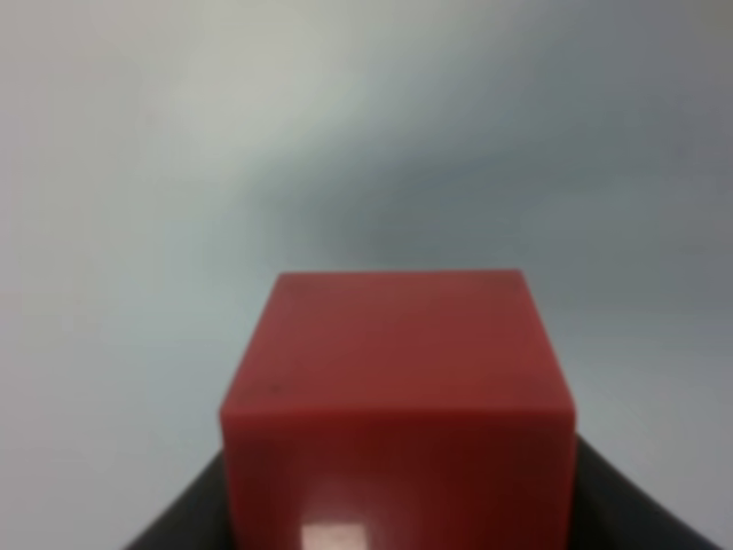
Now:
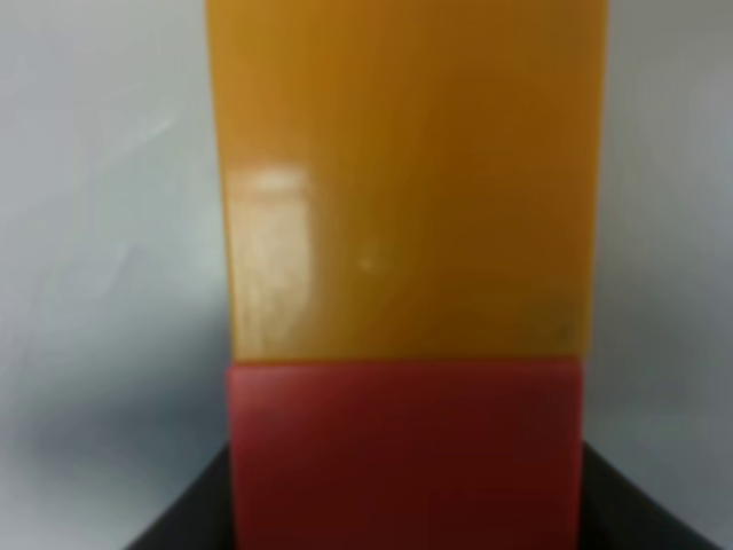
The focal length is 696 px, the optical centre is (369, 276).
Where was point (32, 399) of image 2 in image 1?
out of view
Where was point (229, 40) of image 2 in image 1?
out of view
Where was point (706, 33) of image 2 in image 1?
out of view
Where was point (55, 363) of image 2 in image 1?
out of view
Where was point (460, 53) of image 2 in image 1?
out of view
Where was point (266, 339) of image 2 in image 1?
out of view
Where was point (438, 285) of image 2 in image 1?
out of view
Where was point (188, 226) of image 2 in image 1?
out of view
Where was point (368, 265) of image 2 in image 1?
out of view
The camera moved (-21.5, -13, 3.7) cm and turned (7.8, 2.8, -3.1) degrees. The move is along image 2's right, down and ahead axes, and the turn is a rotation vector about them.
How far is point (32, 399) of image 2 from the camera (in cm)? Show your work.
Same point in image 1: out of view, so can't triangulate
Depth ≈ 11.5 cm
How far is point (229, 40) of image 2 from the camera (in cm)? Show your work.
Same point in image 1: out of view, so can't triangulate
Depth ≈ 7.6 cm
